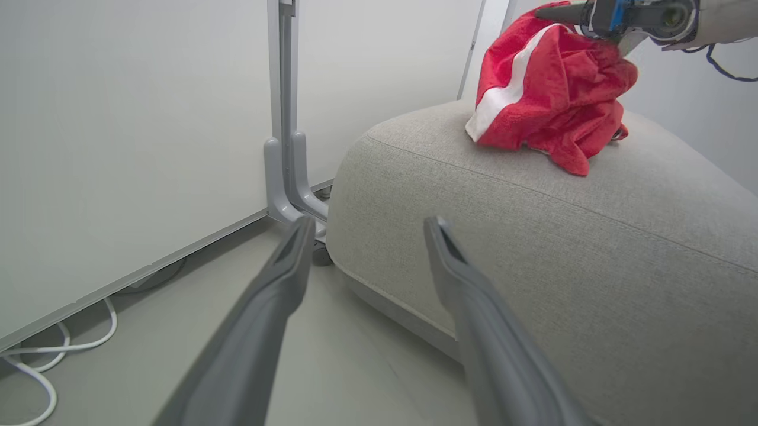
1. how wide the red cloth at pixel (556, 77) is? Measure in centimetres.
16.6 centimetres.
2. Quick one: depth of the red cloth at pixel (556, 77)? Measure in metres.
0.283 metres.
